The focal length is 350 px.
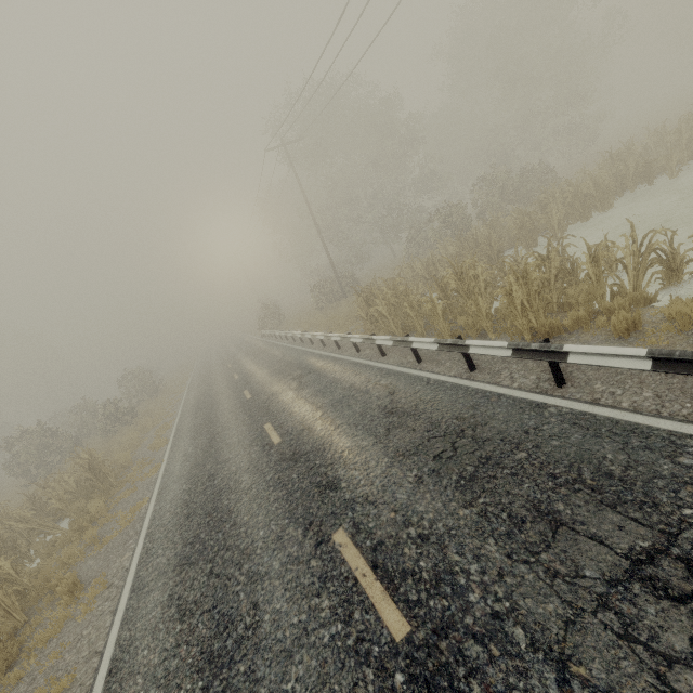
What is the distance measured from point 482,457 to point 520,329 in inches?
173

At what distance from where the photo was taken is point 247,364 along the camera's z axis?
22094mm

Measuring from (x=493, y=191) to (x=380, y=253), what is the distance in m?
32.1

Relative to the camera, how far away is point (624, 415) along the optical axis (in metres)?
4.35

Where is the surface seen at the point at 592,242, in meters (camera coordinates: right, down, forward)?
(9.31, -3.95, 13.10)

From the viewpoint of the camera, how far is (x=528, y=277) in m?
7.34

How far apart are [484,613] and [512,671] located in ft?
1.48

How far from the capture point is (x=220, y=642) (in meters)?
4.18

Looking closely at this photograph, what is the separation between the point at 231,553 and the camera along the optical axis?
5.59 meters

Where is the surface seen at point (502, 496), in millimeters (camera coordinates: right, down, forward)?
(1826, 1750, 4043)

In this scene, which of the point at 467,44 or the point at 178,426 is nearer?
the point at 178,426

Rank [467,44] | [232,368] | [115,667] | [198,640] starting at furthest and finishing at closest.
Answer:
[467,44], [232,368], [115,667], [198,640]

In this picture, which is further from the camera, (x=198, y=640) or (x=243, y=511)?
(x=243, y=511)

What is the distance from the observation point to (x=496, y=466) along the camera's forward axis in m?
4.52

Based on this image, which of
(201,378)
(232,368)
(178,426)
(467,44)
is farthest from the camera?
(467,44)

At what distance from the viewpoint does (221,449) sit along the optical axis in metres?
10.2

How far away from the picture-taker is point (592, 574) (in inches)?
115

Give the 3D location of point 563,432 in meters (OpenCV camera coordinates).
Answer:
(2.84, 1.12, 4.53)

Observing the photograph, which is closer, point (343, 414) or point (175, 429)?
point (343, 414)

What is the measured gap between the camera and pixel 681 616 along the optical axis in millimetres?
2439
